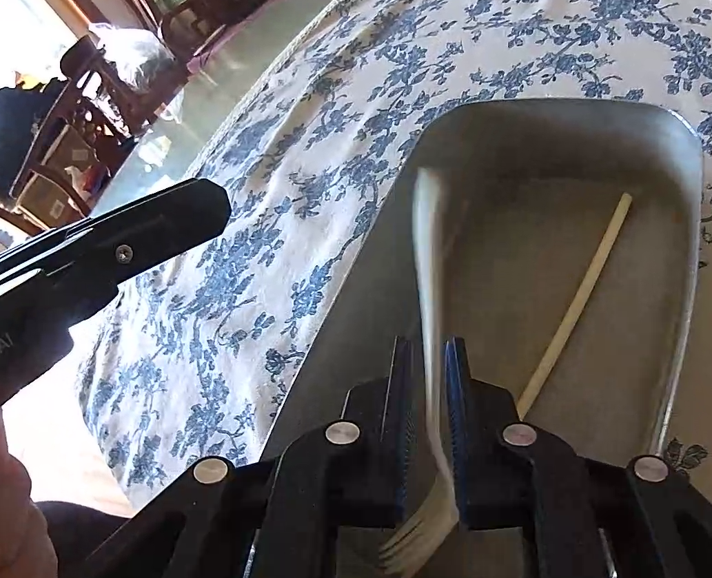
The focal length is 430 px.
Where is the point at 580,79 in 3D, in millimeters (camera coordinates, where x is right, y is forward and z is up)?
(140, 218, 133)

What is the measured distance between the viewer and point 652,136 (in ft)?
0.43

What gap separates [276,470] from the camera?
3.16 inches

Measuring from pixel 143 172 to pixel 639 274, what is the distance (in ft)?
2.16

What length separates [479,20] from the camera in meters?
0.31

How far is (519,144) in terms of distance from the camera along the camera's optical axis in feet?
0.59

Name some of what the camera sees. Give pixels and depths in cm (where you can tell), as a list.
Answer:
- metal tray (695, 224)
- cream plastic fork (433, 251): 18.6 cm
- blue-flowered tablecloth (567, 10): 25.9 cm

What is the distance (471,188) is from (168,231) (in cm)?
15.0

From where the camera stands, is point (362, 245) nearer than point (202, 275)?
Yes

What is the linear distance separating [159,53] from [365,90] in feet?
5.50

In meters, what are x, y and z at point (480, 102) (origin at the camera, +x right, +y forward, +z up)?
(0.055, 0.172, 0.084)

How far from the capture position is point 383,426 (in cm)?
8.8

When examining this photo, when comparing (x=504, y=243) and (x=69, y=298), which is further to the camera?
(x=504, y=243)

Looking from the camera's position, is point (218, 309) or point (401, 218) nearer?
point (401, 218)

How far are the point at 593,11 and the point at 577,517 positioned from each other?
1.153ft

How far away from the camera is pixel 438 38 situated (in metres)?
0.32

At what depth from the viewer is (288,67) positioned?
47.3cm

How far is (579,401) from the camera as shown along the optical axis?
143mm
